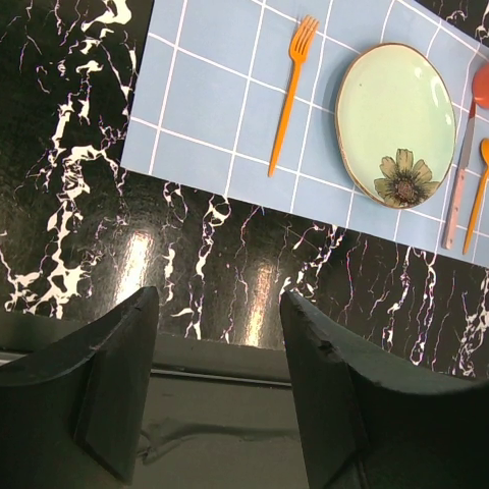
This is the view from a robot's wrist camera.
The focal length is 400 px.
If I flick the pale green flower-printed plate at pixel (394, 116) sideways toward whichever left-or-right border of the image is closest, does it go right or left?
Right

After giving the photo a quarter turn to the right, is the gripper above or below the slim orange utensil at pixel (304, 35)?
Above

